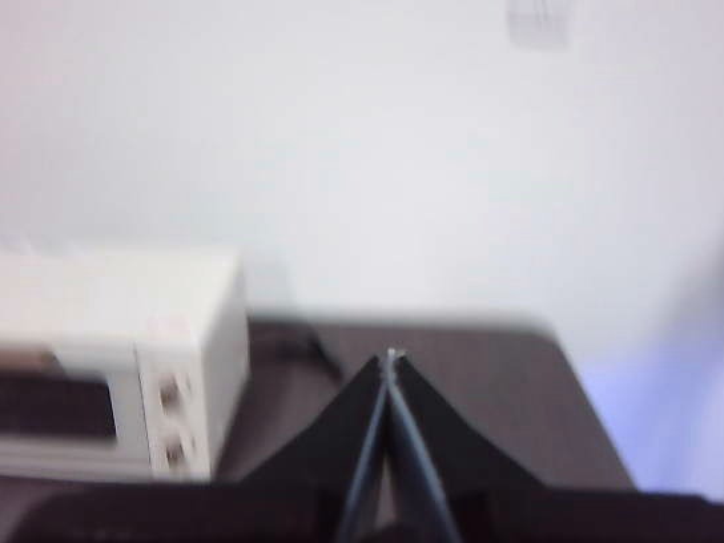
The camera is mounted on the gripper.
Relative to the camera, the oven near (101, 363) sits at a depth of 624 mm.
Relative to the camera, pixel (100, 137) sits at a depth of 901 mm.
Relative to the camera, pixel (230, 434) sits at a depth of 782 mm.
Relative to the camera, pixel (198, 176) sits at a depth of 929 mm.
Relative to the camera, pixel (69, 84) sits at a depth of 867 mm.
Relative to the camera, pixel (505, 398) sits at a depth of 867 mm.
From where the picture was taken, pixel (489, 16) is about 803 mm away.
